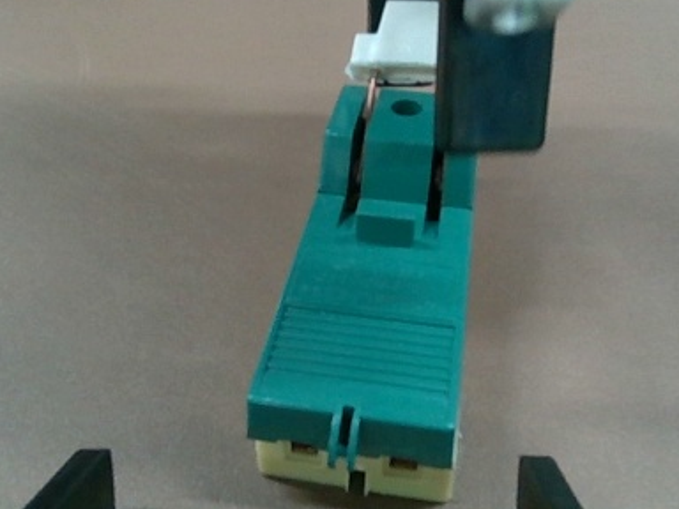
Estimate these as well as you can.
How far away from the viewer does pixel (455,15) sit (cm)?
roughly 13.4 cm
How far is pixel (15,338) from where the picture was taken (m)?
roughly 0.191 m
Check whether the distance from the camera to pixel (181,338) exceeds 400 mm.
no
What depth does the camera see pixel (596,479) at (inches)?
roughly 6.1 in
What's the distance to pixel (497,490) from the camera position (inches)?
roughly 6.1 in
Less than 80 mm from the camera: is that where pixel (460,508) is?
no
